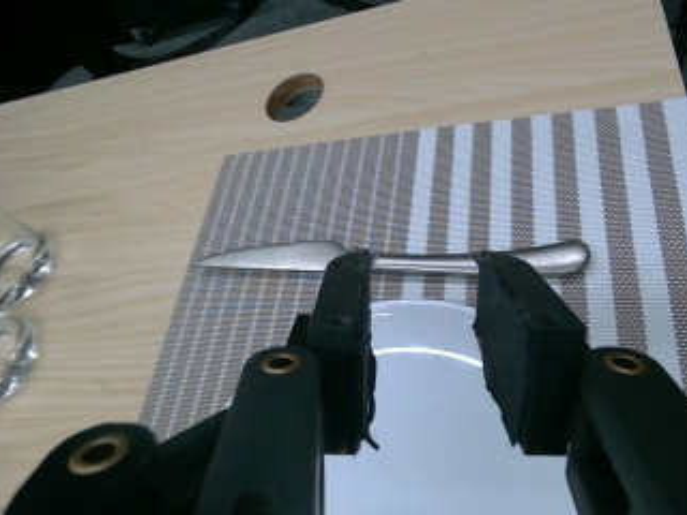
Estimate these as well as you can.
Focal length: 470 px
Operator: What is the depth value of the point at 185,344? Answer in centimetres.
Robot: ~29.2cm.
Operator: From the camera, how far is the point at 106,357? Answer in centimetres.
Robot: ~31.2cm.
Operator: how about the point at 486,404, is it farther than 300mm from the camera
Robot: No.
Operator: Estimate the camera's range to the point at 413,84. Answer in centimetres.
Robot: ~31.8cm.
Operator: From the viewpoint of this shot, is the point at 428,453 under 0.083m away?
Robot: No.
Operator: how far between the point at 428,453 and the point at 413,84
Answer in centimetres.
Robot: ~23.7cm.
